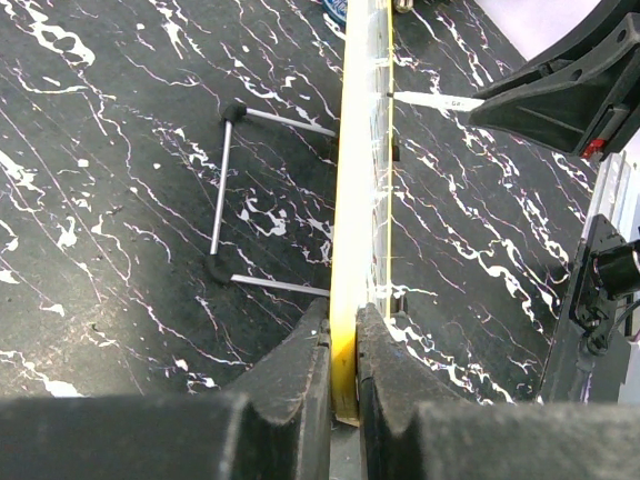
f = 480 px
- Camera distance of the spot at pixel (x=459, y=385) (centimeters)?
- The camera is 43.0 cm from the spot at pixel (x=459, y=385).
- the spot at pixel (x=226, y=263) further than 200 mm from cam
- yes
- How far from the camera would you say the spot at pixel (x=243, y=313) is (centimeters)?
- The camera is 35.5 cm from the spot at pixel (x=243, y=313).
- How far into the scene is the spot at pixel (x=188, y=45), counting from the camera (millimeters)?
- It's 416 mm away.
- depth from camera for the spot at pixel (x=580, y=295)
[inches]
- 22.1 in from the camera.
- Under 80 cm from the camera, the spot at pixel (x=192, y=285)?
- yes
